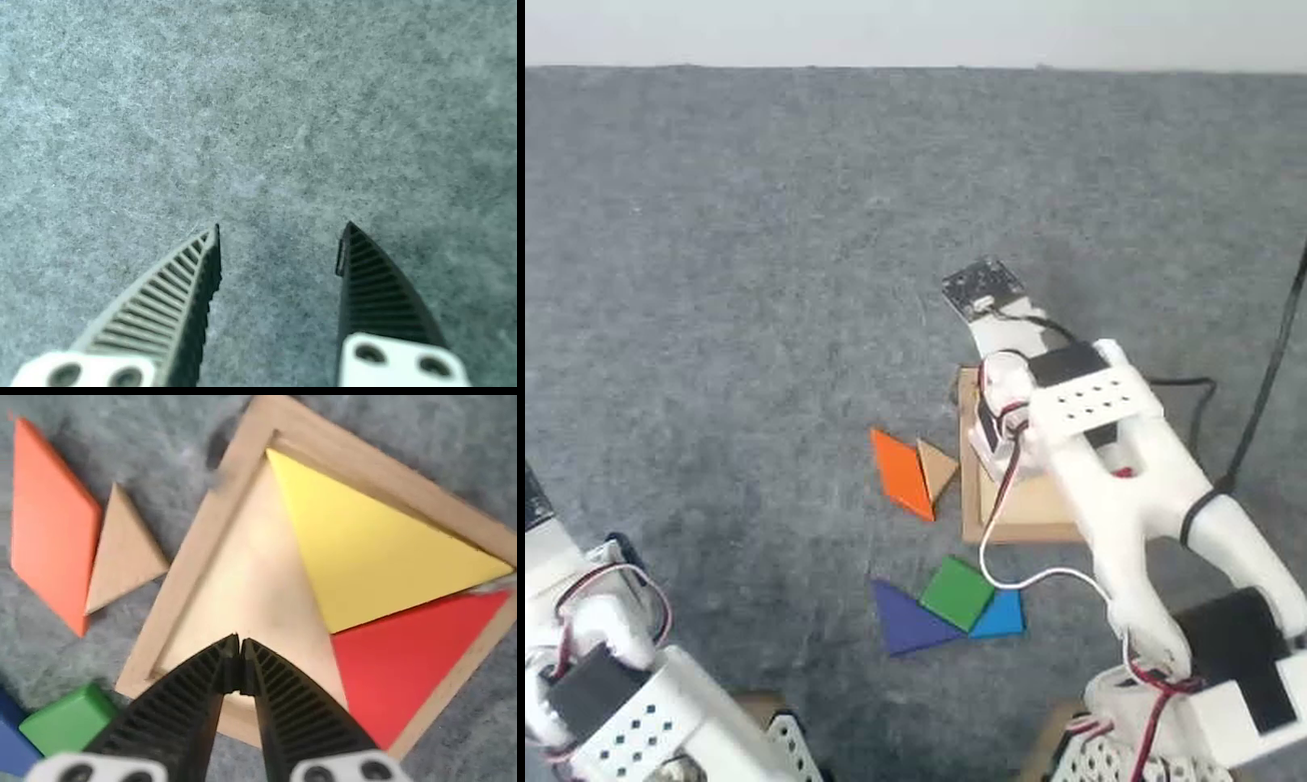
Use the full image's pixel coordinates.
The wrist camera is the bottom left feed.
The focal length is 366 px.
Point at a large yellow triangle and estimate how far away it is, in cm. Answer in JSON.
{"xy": [364, 553], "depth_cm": 13.2}
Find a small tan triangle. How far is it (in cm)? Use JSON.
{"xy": [121, 553], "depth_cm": 13.1}
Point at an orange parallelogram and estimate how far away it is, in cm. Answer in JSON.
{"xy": [50, 524], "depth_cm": 12.6}
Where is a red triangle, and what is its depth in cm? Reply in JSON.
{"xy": [404, 664], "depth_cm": 14.7}
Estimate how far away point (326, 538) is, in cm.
13.0
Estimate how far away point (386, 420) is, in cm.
12.3
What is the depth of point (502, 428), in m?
0.12
